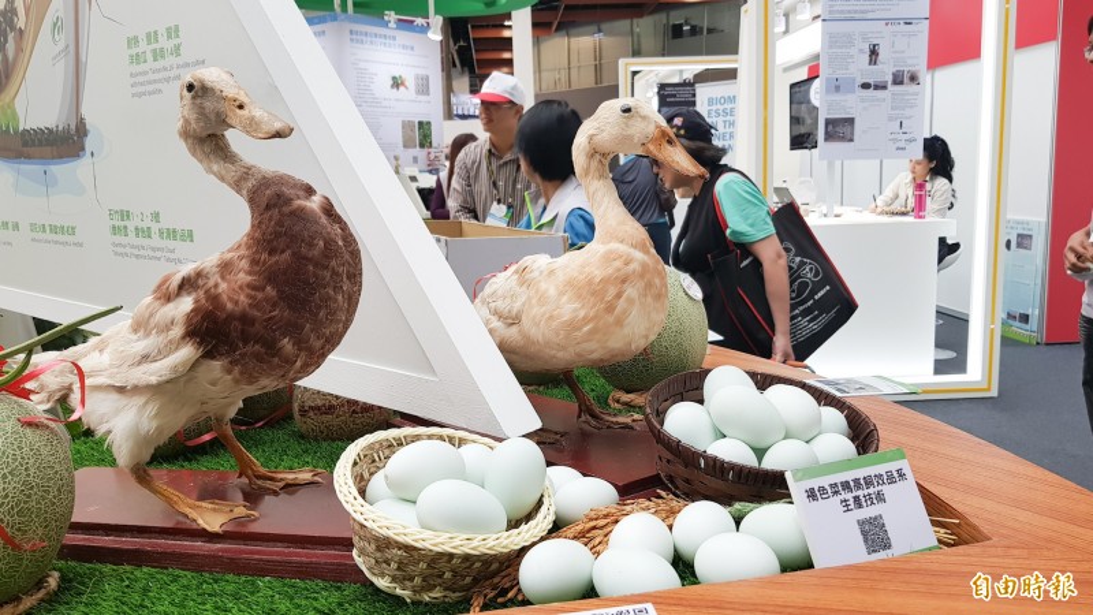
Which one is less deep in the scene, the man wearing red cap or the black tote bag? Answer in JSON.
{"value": "black tote bag"}
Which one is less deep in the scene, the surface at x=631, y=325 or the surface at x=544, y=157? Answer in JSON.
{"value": "surface at x=631, y=325"}
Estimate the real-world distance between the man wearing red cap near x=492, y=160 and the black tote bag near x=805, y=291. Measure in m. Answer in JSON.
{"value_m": 1.36}
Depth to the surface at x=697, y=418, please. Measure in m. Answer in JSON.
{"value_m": 1.66}
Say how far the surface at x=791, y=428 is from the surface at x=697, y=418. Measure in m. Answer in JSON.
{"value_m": 0.15}
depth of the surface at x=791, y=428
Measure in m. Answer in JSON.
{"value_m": 1.63}
